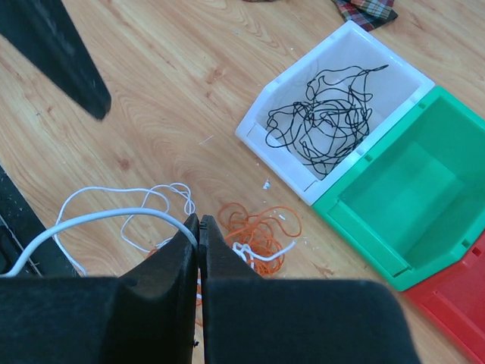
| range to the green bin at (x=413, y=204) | 38.0 centimeters |
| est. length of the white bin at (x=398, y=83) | 18.6 centimeters |
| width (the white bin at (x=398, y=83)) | 11.8 centimeters |
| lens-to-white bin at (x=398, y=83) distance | 36.3 centimeters |
